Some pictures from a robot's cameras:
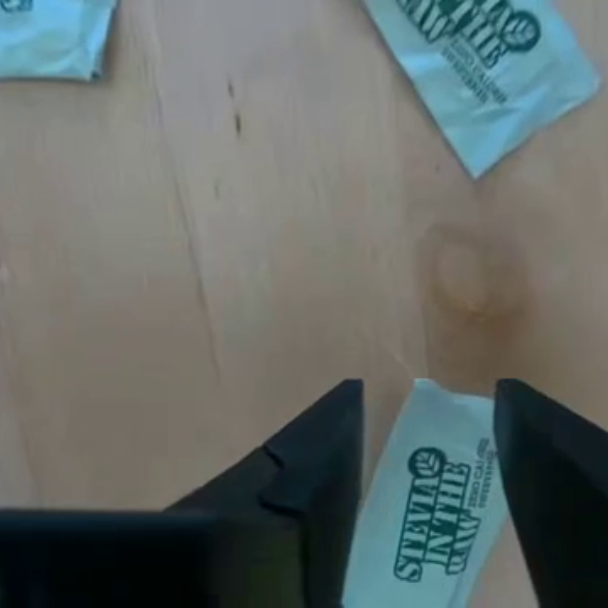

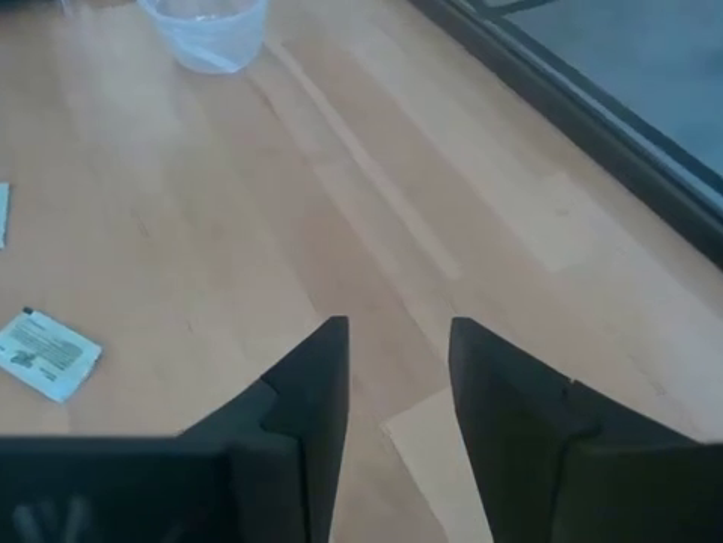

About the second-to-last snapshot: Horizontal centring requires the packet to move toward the left.
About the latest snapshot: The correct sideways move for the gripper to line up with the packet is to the left.
